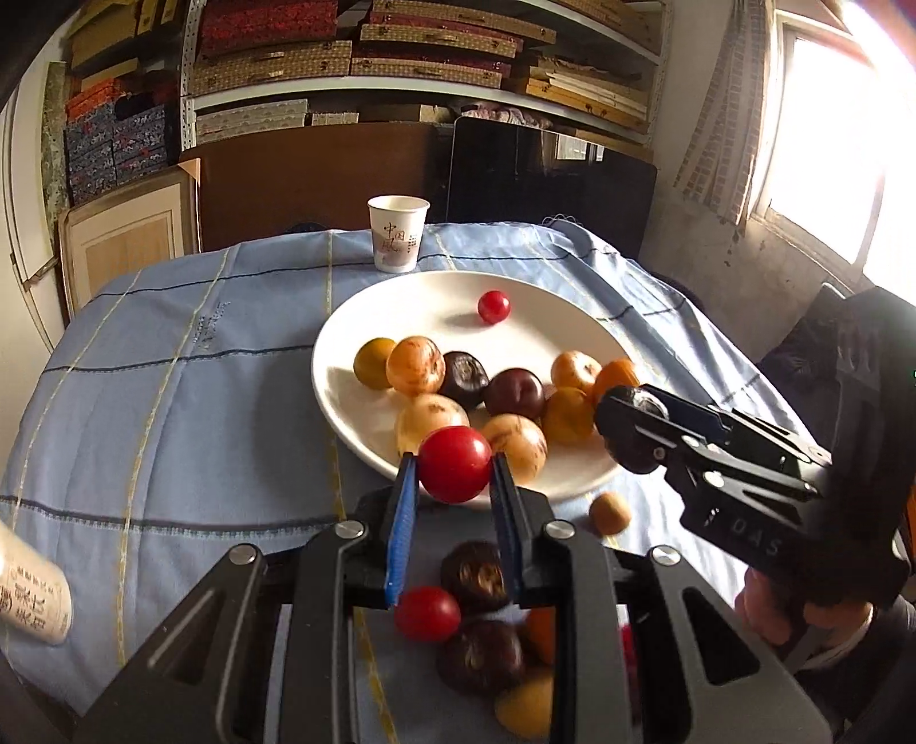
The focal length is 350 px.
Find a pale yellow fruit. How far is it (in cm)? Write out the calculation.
Pixel: (513, 435)
Edges: (498, 415), (539, 471)
Size in the image = sqrt((539 - 498)**2 + (471 - 415)**2) = 69 px
True size ~ 4.0 cm
Distance from the camera = focal length * true size / size in the image = 350 * 4.0 / 69 = 20.3 cm
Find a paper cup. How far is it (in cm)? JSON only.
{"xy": [395, 218], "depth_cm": 35.9}
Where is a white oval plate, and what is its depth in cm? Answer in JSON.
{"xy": [424, 303], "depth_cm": 33.2}
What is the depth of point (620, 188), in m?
1.221
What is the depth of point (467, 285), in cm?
35.1
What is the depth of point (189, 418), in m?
0.212
